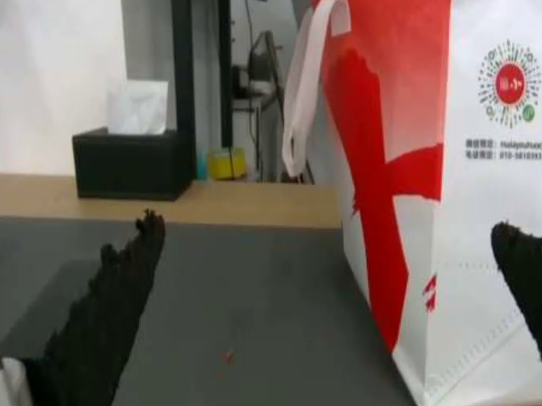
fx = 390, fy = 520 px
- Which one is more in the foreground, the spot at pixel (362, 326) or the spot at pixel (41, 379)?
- I'd say the spot at pixel (41, 379).
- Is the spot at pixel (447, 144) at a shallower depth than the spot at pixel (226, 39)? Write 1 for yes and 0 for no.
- 1
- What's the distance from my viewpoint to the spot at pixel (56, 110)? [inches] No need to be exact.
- The camera is 38 in from the spot at pixel (56, 110).
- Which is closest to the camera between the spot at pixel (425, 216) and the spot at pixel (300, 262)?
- It looks like the spot at pixel (425, 216) is nearer.
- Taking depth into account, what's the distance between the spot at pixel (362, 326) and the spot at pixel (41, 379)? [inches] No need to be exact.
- 15 in
